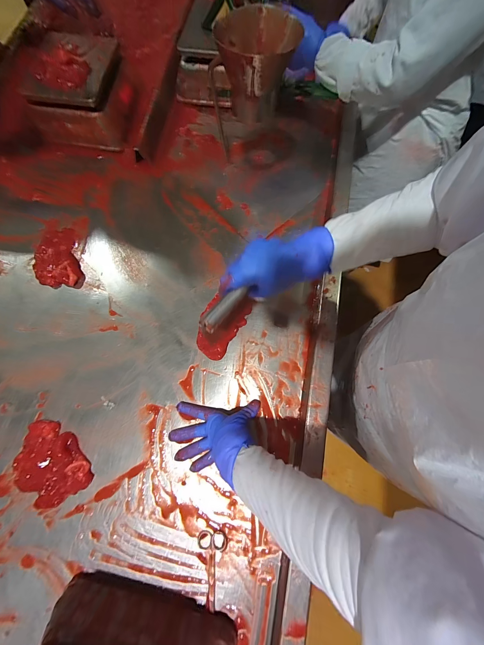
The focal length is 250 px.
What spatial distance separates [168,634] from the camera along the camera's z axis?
369 millimetres

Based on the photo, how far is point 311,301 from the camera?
0.555 m

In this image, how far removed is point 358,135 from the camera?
2.195 ft

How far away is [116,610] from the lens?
385mm

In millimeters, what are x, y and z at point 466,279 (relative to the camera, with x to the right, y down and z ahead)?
(161, -31, 180)

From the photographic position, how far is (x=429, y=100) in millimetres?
530

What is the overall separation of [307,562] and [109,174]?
2.790 ft

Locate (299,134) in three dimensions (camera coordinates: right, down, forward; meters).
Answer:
(0.159, -0.516, 0.689)

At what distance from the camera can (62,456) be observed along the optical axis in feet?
1.557

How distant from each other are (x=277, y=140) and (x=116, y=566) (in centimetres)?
100.2

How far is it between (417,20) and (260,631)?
1.016 m

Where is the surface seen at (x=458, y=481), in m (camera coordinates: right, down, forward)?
(0.150, 0.110, 0.174)

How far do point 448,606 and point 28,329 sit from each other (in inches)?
29.37

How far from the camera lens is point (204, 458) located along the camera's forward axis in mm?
466

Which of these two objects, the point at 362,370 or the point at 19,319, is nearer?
the point at 362,370

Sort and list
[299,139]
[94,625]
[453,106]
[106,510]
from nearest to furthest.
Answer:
1. [94,625]
2. [106,510]
3. [453,106]
4. [299,139]

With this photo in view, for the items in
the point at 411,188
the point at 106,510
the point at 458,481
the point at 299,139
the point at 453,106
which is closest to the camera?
the point at 458,481

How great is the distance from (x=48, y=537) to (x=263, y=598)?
393 millimetres

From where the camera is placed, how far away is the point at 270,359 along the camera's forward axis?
51.8 cm

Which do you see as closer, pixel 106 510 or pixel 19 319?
pixel 106 510

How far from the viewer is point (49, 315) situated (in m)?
0.574

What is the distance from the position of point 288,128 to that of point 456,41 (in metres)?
0.375

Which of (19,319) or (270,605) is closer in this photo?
(270,605)
